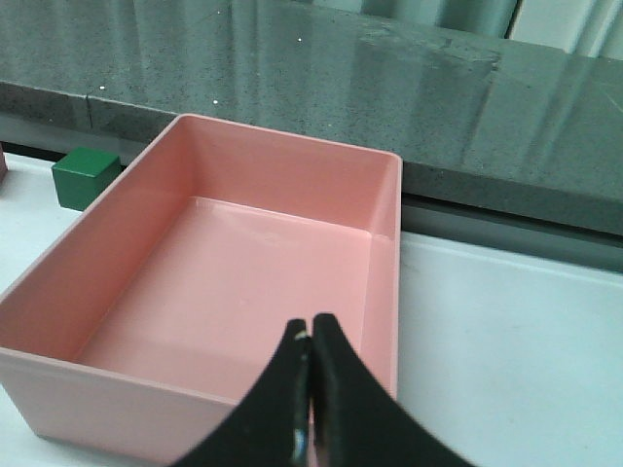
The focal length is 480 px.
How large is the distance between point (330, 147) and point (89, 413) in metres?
0.324

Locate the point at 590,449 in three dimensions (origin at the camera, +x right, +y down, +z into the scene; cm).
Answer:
(21.8, 17.5, 37.3)

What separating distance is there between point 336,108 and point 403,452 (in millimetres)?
570

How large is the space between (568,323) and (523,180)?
5.97 inches

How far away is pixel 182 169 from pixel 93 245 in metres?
0.170

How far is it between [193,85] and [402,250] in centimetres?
32.5

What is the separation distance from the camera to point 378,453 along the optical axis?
6.3 cm

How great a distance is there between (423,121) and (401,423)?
576 millimetres

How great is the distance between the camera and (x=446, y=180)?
518 mm

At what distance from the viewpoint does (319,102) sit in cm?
61.3

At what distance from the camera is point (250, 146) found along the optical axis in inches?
20.16

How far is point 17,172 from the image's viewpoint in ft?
1.844

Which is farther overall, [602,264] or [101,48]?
[101,48]

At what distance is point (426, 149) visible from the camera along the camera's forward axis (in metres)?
0.543

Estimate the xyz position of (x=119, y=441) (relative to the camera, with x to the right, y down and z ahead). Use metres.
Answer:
(-0.119, 0.138, 0.305)

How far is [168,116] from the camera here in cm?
52.7

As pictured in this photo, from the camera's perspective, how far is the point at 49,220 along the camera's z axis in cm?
50.3

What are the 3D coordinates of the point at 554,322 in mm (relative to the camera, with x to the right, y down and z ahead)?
(245, 100, 481)

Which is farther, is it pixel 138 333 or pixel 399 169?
pixel 399 169

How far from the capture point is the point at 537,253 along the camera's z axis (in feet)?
1.855

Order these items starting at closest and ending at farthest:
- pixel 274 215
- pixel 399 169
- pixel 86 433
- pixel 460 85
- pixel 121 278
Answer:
pixel 86 433, pixel 121 278, pixel 399 169, pixel 274 215, pixel 460 85

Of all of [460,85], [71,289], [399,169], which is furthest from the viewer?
[460,85]

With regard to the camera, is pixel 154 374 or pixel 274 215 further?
pixel 274 215
